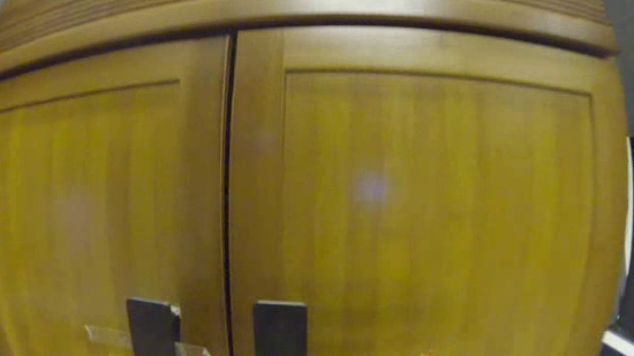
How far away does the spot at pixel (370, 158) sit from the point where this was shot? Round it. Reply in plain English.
It's 22 cm away.
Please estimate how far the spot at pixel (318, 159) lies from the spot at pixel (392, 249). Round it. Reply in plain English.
I get 8 cm.
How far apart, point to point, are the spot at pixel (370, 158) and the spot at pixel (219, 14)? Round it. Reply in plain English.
I'd say 15 cm.
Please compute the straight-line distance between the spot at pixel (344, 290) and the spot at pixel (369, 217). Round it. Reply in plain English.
Approximately 5 cm.
